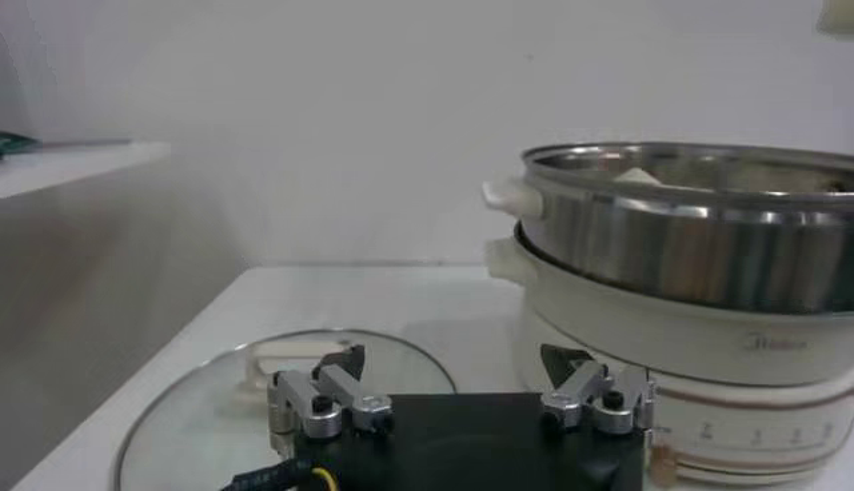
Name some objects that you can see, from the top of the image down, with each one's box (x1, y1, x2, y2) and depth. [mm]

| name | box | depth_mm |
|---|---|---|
| stainless steel steamer pot | [483, 143, 854, 315] | 251 |
| white electric cooker | [484, 144, 854, 484] | 260 |
| glass lid | [113, 330, 456, 491] | 382 |

